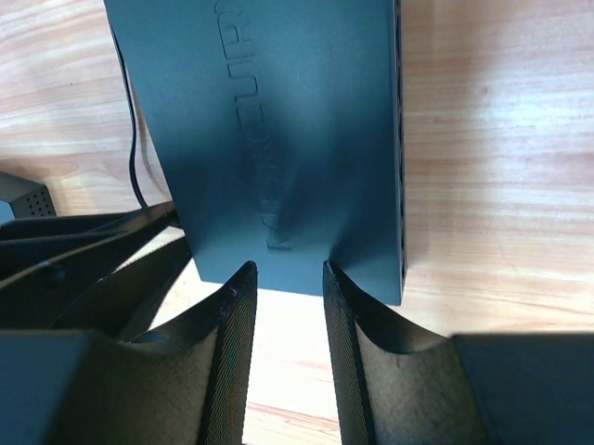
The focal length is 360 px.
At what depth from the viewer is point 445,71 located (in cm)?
12.1

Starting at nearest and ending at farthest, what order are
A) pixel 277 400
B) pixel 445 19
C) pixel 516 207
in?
pixel 445 19 → pixel 516 207 → pixel 277 400

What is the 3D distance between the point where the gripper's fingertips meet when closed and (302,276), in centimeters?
1.0

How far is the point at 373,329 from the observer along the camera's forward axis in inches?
3.09

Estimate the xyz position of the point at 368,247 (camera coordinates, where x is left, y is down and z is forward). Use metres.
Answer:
(-0.029, 0.010, 0.137)

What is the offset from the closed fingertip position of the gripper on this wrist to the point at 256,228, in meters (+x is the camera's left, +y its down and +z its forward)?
(0.014, -0.017, 0.003)

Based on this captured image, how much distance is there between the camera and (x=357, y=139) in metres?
0.12

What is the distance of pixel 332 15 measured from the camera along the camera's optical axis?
0.10m

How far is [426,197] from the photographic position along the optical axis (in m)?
0.15

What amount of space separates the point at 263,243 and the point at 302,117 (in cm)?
5.8

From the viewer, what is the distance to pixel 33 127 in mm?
209

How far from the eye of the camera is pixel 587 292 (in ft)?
0.46

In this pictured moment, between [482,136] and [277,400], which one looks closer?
[482,136]

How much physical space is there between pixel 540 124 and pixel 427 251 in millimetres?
65

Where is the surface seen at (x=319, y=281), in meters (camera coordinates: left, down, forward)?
(-0.012, 0.026, 0.154)

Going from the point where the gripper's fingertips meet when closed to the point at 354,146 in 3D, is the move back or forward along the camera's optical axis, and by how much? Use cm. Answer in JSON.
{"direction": "back", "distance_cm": 3.0}

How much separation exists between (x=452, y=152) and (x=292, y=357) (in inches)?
6.30

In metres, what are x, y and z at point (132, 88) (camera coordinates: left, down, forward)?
(0.077, -0.063, 0.170)

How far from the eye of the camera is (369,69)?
10.6cm

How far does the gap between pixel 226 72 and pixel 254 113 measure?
0.02 meters

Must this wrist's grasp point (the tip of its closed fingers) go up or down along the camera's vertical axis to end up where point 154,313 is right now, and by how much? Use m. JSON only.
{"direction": "down", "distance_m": 0.021}

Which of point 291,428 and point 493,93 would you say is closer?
point 493,93

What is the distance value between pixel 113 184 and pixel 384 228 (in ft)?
0.53

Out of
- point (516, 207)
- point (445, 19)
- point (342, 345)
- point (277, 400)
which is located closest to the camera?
point (342, 345)

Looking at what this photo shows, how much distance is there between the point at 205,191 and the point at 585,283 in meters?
0.16

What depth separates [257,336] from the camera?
23.2cm
